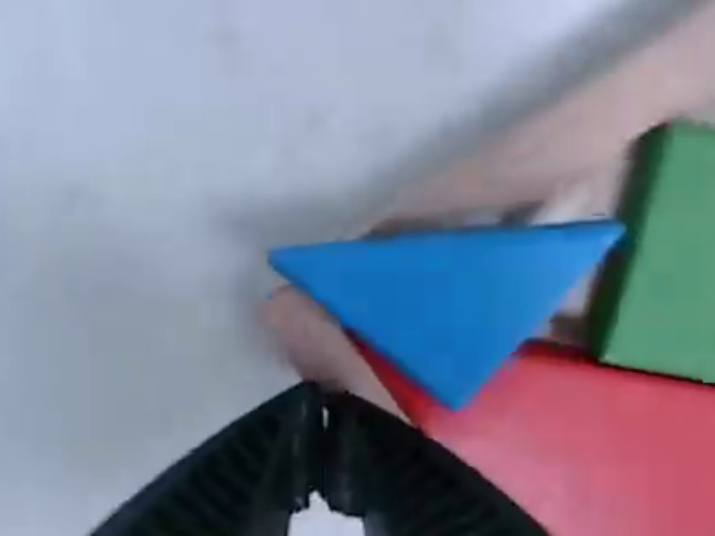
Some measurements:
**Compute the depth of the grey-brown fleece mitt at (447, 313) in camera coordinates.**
I can't spot any grey-brown fleece mitt.

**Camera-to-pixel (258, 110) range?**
about 11.6 cm

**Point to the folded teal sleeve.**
I can't spot any folded teal sleeve.

